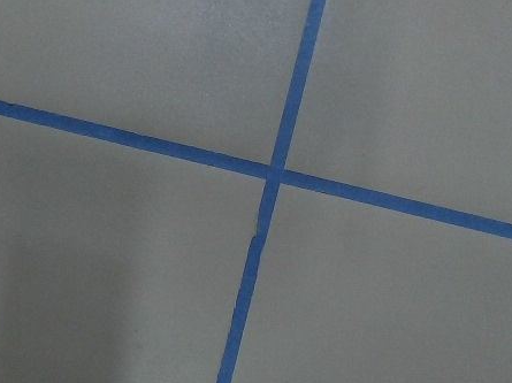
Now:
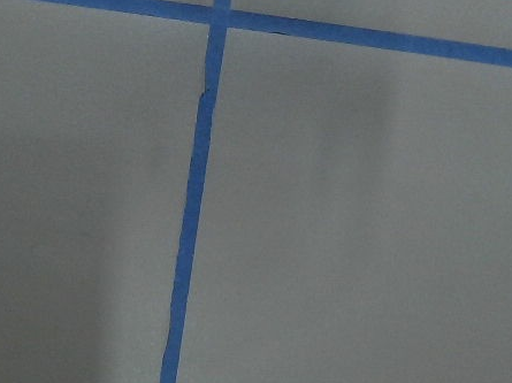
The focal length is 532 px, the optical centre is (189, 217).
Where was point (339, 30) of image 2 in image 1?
[374, 195]
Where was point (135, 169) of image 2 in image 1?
[189, 294]
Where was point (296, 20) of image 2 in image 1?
[338, 183]
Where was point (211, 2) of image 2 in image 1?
[268, 162]
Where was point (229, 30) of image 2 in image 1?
[282, 186]
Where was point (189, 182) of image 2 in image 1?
[234, 309]
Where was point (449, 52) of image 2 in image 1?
[465, 222]
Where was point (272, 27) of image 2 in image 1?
[317, 186]
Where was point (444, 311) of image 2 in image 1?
out of view
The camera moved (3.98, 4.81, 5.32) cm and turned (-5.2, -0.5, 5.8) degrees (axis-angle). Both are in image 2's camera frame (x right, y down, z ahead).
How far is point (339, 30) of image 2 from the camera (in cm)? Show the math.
Same point in image 1: (374, 195)
Lens distortion: small
Without the rotation = (374, 195) rotated by (5.2, 0.5, -5.8) degrees = (375, 127)
Parallax in y = 127 − 30 = 97 px
Pixels from centre = 127 − 217 = -90 px
Depth = (focal length × move down − pixels from centre × move ahead) / parallax = (532 × 4.81 − (-90) × 5.32) / 97 = (2558.92 − (-478.8)) / 97 = 3037.72 / 97 = 31.3 cm
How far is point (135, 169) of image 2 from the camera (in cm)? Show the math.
Same point in image 1: (189, 294)
Lens distortion: small
Without the rotation = (189, 294) rotated by (5.2, 0.5, -5.8) degrees = (199, 245)
Parallax in y = 245 − 169 = 76 px
Pixels from centre = 245 − 217 = 28 px
Depth = (focal length × move down − pixels from centre × move ahead) / parallax = (532 × 4.81 − 28 × 5.32) / 76 = (2558.92 − 148.96) / 76 = 2409.96 / 76 = 31.7 cm
